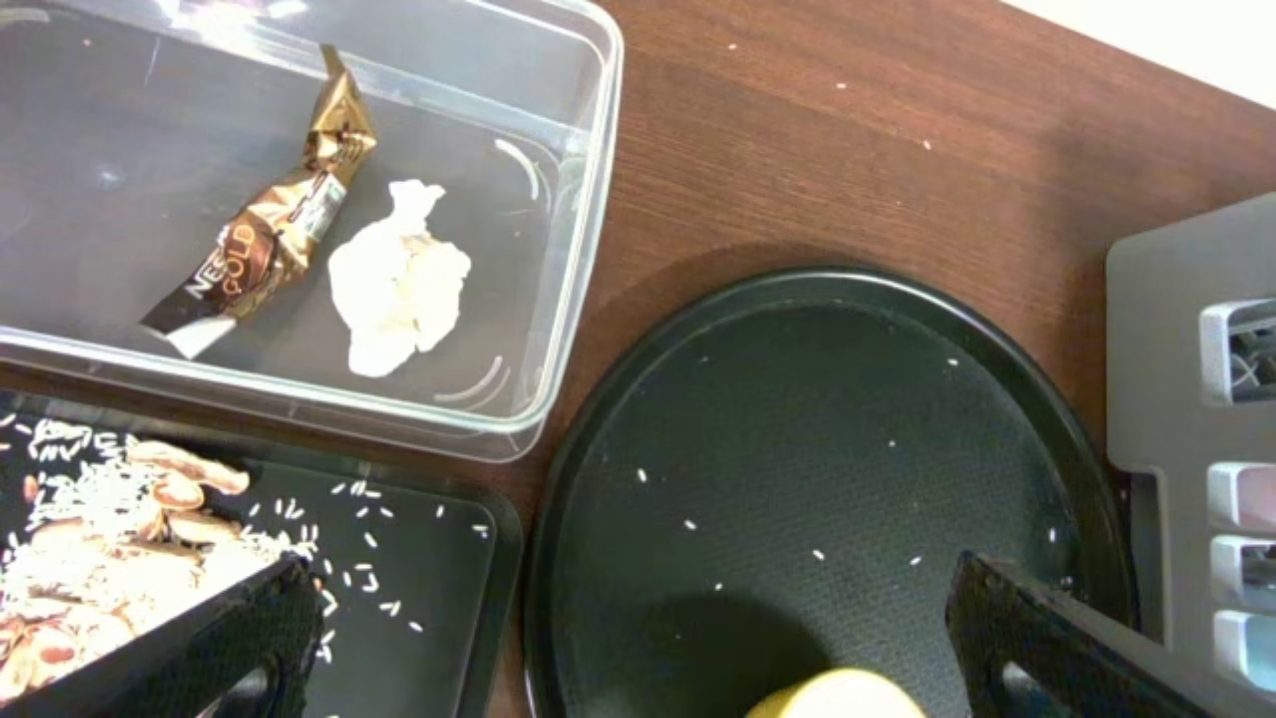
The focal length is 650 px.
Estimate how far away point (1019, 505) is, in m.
0.399
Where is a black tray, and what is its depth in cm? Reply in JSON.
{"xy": [840, 425], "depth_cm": 37.9}
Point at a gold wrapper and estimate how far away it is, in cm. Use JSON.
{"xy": [260, 260], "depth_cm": 29.1}
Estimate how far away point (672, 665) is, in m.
0.328
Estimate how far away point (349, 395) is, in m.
0.303
